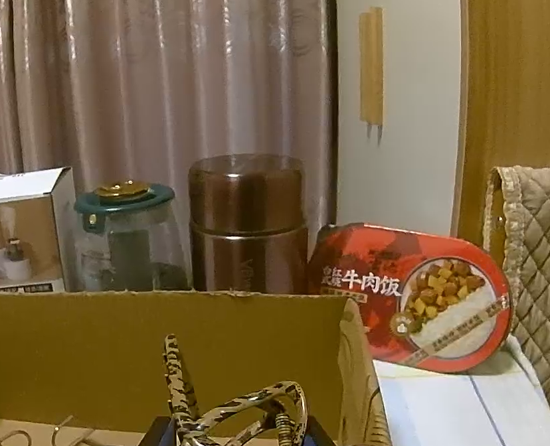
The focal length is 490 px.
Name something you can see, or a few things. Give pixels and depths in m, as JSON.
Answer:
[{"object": "box", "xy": [137, 342], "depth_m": 0.343}]

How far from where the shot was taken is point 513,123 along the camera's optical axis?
1.761 ft

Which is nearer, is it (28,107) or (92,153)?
(28,107)

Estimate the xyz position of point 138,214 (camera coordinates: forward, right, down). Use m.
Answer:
(0.456, -0.127, -0.010)

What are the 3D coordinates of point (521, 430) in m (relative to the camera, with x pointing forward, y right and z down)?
(0.369, 0.220, 0.170)

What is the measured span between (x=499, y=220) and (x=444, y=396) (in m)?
0.225

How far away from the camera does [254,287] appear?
0.455 meters

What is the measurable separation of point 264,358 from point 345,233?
0.191m

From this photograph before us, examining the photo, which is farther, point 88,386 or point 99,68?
point 99,68

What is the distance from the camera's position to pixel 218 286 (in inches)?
18.25

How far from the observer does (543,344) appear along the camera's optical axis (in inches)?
20.62

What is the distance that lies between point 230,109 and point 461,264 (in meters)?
0.960

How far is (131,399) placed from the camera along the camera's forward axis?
1.174 feet

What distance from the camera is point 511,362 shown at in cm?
46.8

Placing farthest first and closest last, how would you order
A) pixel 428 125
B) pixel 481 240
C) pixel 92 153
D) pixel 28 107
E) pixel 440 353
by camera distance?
pixel 92 153
pixel 28 107
pixel 428 125
pixel 481 240
pixel 440 353

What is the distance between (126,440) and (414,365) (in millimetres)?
282

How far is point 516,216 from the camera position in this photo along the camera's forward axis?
505 millimetres

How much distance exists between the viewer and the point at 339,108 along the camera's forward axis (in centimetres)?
132.1
